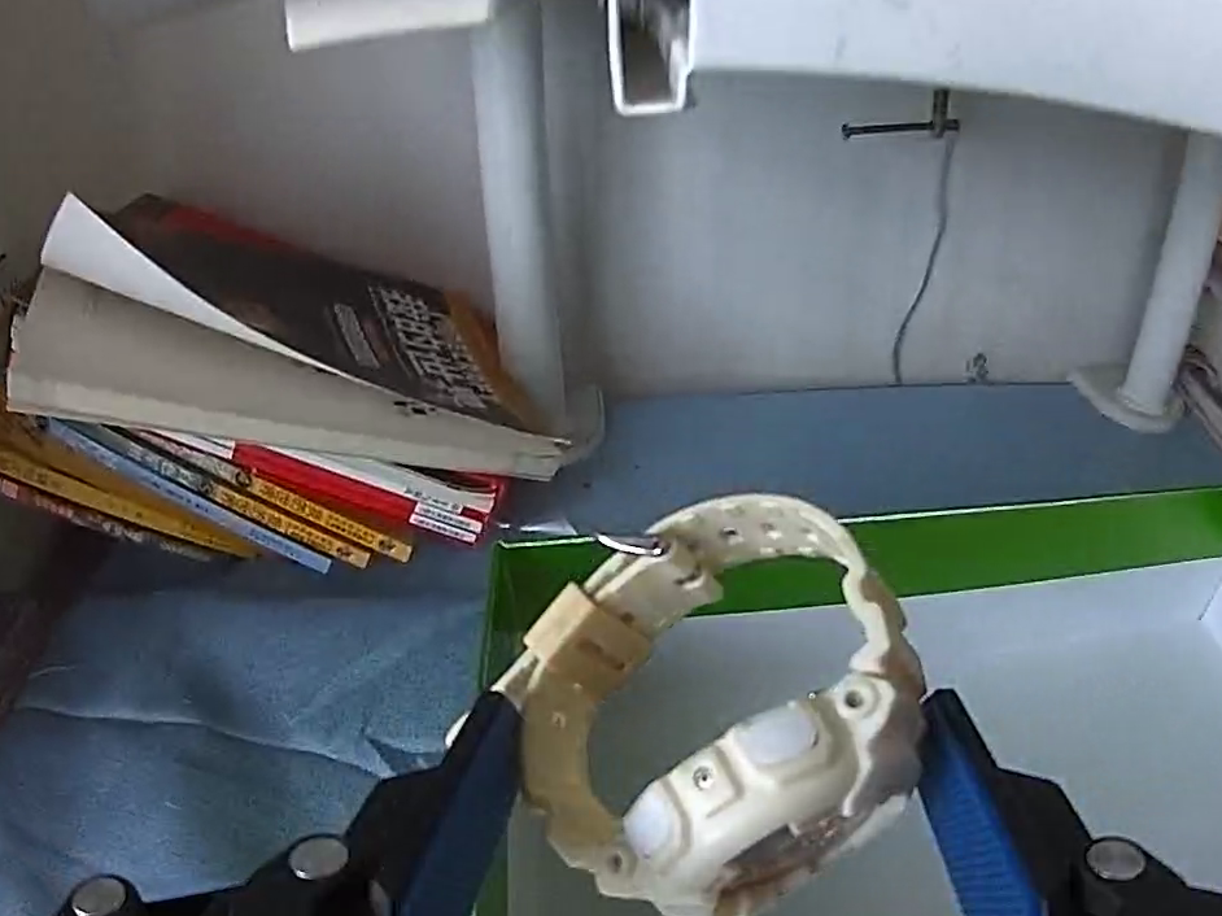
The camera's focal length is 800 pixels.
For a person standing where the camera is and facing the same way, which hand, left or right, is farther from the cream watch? left
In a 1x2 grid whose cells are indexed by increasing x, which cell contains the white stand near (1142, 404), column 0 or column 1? column 1
